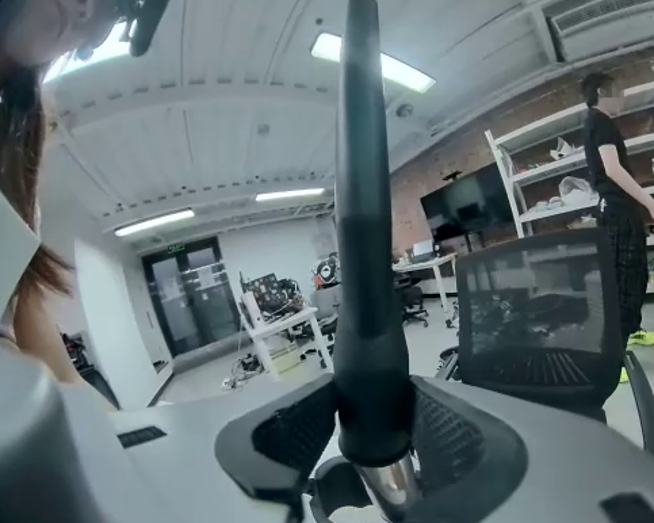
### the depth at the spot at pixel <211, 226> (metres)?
Close to 4.960 m.

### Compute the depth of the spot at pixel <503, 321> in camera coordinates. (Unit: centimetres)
Its depth is about 46.9 cm.

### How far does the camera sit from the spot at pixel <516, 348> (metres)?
Its depth is about 0.418 m.

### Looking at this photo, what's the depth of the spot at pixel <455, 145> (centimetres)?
It's 263.5 cm away.

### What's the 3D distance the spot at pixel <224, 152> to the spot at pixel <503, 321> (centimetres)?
approx 355.3 cm

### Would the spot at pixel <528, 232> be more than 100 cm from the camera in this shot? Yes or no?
yes

